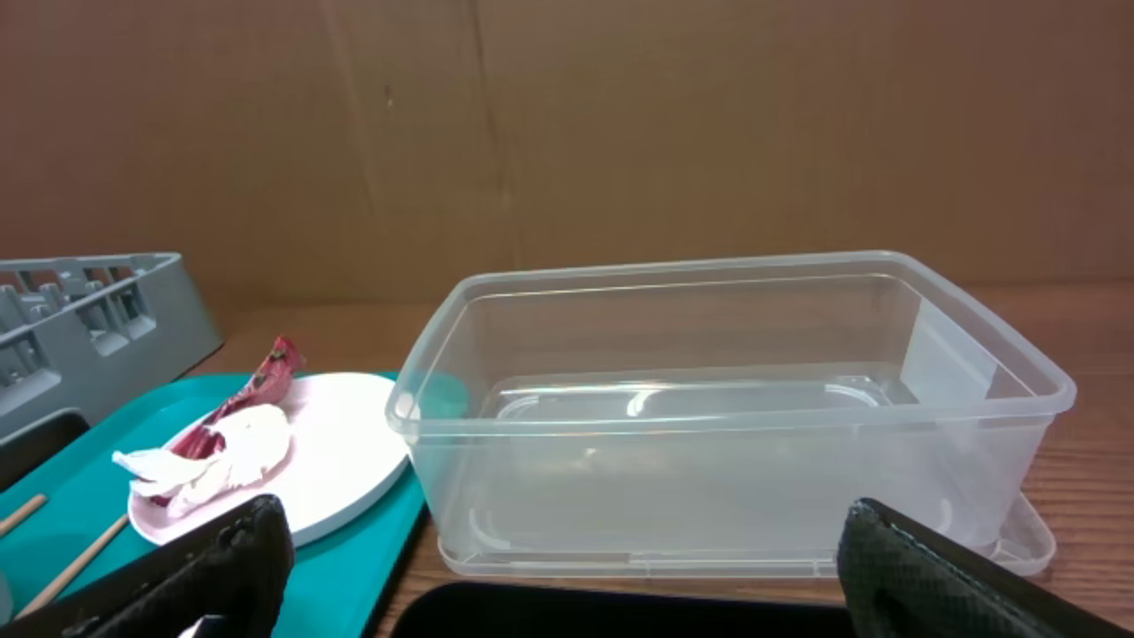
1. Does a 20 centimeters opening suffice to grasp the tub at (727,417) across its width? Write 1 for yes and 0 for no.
0
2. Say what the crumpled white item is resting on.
a round, pale plate
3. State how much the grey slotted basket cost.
The photo can't show what the grey slotted basket cost.
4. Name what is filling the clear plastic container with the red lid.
The clear plastic container has no red lid on it; it is open and looks empty.
